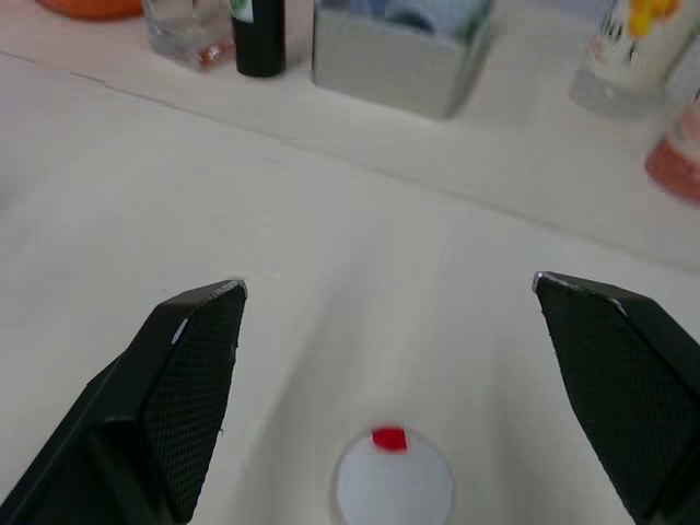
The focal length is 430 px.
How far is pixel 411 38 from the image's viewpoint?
278 millimetres

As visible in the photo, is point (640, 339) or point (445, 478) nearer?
point (640, 339)

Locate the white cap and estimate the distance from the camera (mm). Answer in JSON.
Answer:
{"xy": [393, 481], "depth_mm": 132}

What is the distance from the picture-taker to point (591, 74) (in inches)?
12.66

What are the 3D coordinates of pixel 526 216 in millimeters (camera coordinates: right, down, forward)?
(104, -25, 248)

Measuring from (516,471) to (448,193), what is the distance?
0.159 meters

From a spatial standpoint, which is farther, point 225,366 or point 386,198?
point 386,198

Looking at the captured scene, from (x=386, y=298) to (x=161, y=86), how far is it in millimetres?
236

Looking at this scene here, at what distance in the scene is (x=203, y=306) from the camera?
7.8 centimetres

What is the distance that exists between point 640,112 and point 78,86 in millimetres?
435

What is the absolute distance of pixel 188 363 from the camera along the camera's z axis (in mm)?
69

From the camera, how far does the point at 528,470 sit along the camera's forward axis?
14.1 cm

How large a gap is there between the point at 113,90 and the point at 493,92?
0.955ft

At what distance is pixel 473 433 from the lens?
152 millimetres

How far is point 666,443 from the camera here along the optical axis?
62 mm

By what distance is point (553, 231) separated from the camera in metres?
0.241

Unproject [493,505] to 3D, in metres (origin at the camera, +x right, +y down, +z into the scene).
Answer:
(0.047, 0.079, 0.137)

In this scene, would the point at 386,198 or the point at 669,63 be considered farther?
the point at 669,63
